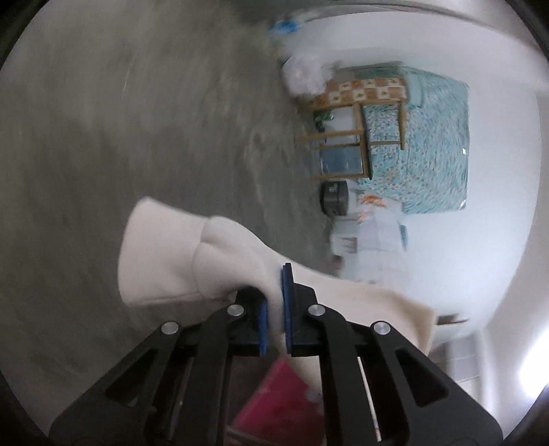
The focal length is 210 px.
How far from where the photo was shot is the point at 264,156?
80.4 cm

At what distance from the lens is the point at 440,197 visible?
5.127 feet

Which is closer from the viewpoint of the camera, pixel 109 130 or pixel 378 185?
pixel 109 130

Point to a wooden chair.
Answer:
(357, 137)

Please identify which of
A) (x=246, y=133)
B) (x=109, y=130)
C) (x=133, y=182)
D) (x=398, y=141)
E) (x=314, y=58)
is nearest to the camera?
(x=109, y=130)

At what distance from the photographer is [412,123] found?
139.5 cm

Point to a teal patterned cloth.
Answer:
[432, 144]

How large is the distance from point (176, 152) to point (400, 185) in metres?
1.864

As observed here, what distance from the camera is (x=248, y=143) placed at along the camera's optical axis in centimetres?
69.7

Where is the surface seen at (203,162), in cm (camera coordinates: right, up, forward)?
(-18.5, 14.5, 50.7)

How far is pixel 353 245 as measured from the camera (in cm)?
189.6

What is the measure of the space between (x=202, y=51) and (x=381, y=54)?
1.234 meters

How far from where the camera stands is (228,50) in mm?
546

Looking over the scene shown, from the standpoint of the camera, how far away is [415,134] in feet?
4.678

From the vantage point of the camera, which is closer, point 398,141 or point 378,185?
point 398,141

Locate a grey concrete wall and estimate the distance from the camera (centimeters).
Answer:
(137,120), 31.6 centimeters

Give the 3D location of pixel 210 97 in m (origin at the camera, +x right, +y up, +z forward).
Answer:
(-0.184, 0.341, 0.507)

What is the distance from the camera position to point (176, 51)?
360 millimetres

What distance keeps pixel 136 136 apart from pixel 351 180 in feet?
5.922

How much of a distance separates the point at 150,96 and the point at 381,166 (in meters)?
1.814
